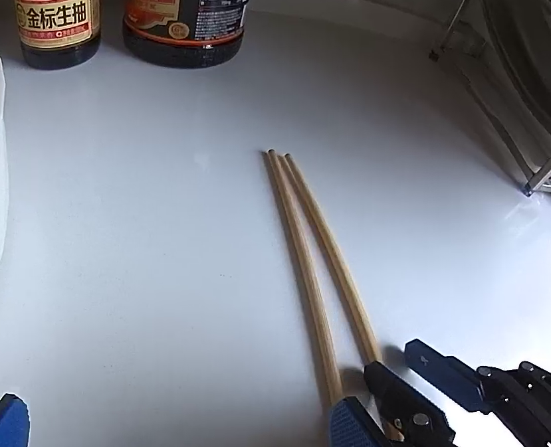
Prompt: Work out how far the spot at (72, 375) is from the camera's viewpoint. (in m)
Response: 0.156 metres or so.

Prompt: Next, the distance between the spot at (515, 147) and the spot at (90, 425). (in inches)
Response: Somewhere around 17.1 inches.

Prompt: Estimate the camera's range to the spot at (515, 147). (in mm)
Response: Estimated at 368 millimetres.

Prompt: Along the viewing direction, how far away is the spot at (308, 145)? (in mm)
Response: Somewhere near 288 millimetres.

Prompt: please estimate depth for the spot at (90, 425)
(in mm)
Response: Looks like 146 millimetres.

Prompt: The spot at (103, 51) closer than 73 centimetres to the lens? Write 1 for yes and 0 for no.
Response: 1

